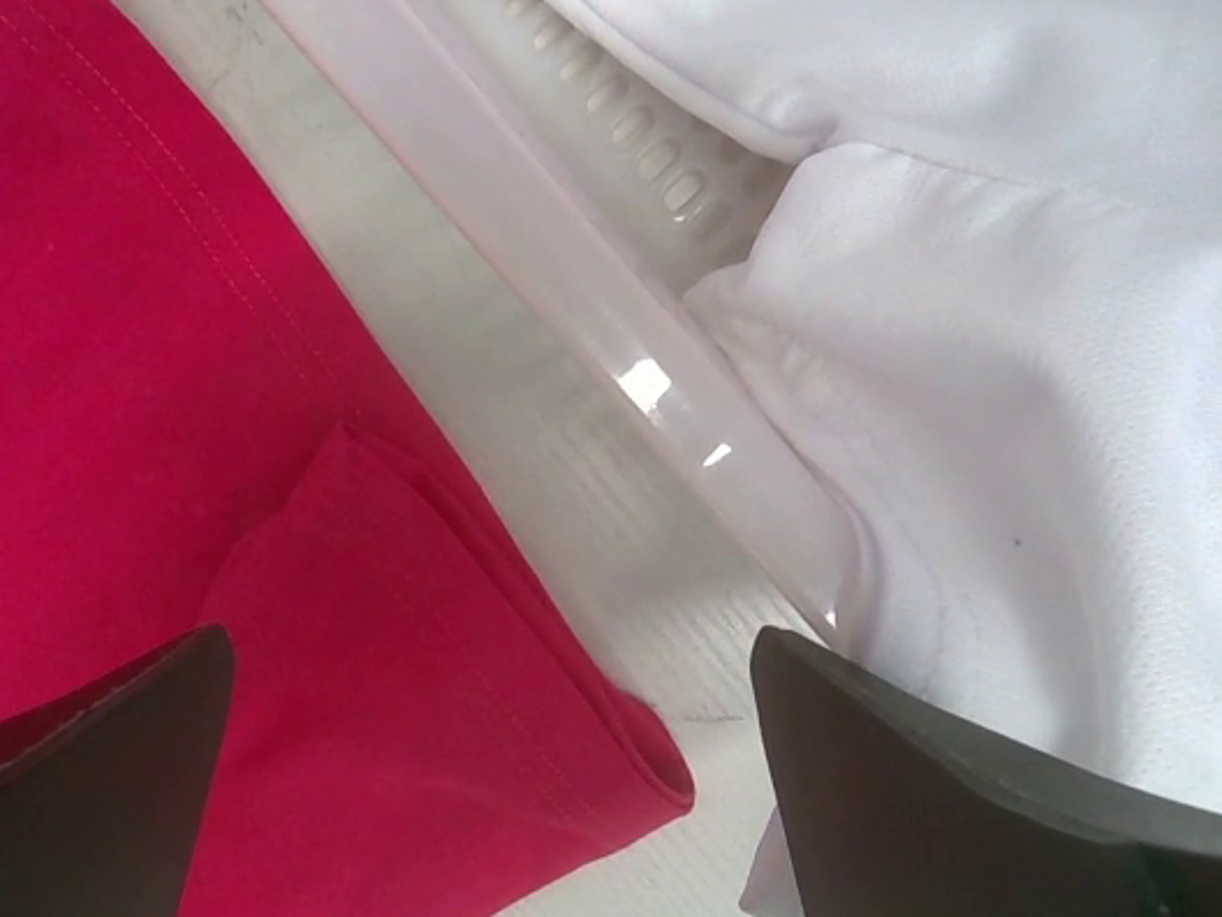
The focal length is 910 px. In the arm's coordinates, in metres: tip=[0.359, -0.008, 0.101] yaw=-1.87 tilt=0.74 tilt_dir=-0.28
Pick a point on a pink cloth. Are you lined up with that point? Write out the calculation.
Pink cloth: at (77, 411)
Going straight down, the gripper lands at: (496, 576)
Gap right in the picture ≈ -0.107 m
Gap up in the picture ≈ 0.042 m
Picture right, in the arm's axes = (cos(yaw), sin(yaw)) = (cos(-1.87), sin(-1.87)) = (-0.295, -0.956)
Picture up, in the arm's axes = (-sin(yaw), cos(yaw)) = (0.956, -0.295)
Move = gap right * picture right + gap up * picture up = -0.107 * (-0.295, -0.956) + 0.042 * (0.956, -0.295) = (0.072, 0.090) m
Goal = tip + move = (0.359, -0.008) + (0.072, 0.090) = (0.431, 0.082) m
Length of the move = sqrt(0.072^2 + 0.090^2) = 0.115 m
Lined up (within 0.02 m)? 0.115 >= 0.02, so no
